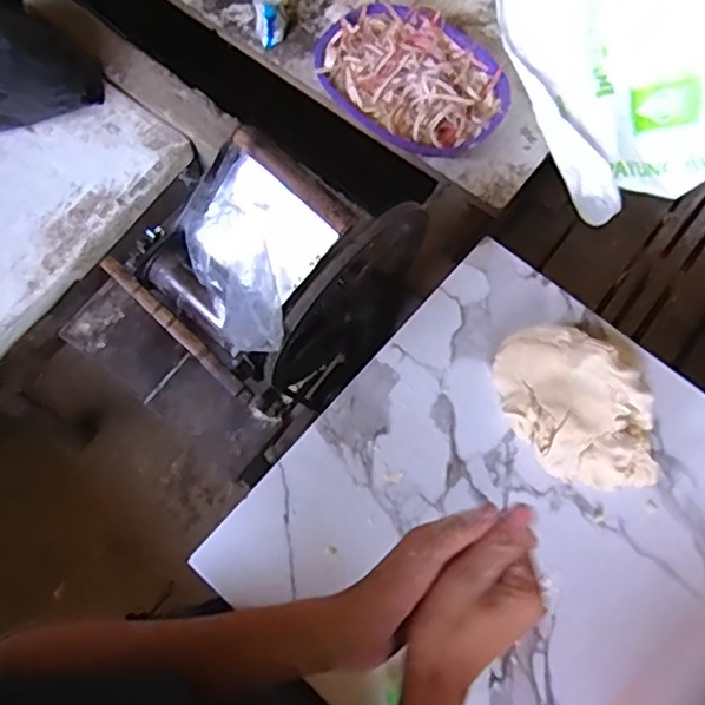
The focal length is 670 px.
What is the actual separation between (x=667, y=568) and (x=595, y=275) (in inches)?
25.41

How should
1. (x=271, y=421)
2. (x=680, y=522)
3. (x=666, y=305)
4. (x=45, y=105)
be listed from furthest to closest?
1. (x=666, y=305)
2. (x=45, y=105)
3. (x=271, y=421)
4. (x=680, y=522)

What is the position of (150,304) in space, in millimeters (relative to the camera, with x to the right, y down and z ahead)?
(-230, -54, 748)

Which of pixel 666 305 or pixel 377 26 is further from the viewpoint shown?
pixel 666 305

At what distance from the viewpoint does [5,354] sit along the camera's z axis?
39.89 inches

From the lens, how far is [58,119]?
1.071 meters

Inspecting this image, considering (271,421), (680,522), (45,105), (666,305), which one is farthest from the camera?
(666,305)

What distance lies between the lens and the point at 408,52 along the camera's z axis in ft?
3.322

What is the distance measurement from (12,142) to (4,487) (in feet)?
2.631

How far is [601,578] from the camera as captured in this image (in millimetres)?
674

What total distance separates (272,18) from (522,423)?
0.790 m

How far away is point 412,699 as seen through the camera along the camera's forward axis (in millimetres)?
408

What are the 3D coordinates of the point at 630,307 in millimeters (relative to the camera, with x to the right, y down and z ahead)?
(480, -78, 1197)

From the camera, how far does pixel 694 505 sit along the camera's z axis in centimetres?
70.1

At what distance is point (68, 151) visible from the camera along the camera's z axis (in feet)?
3.570

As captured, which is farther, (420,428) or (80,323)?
(80,323)

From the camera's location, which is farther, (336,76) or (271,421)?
(336,76)

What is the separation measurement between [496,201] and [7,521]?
50.55 inches

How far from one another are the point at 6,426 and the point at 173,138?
30.30 inches

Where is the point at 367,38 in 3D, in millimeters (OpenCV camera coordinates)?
(21, -484, 1040)

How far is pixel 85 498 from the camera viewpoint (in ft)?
5.153

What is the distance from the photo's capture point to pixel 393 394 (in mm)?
733

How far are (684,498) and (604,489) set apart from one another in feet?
0.261
